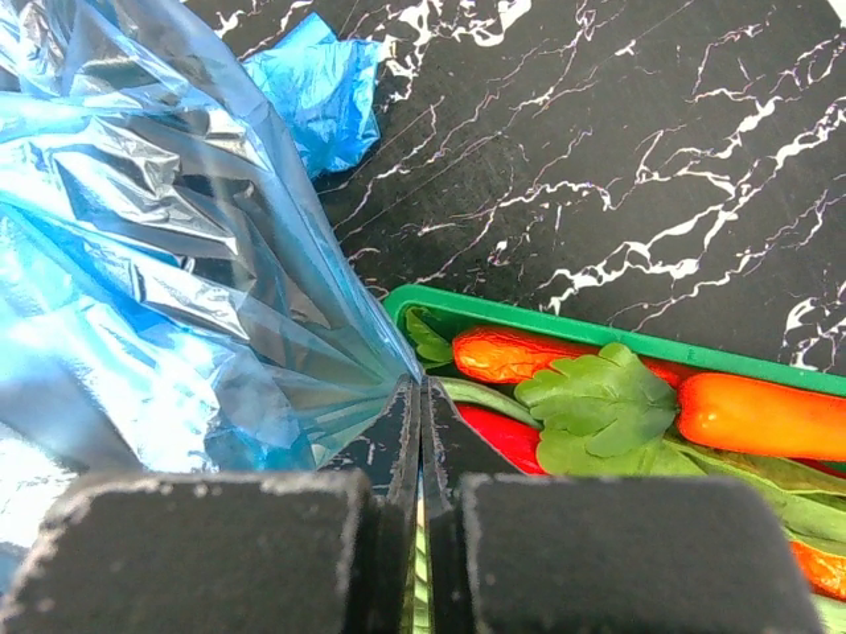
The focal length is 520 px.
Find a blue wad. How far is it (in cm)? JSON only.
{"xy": [319, 93], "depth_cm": 33.1}
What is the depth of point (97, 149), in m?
0.14
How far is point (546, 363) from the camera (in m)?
0.32
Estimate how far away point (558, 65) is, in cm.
36.6
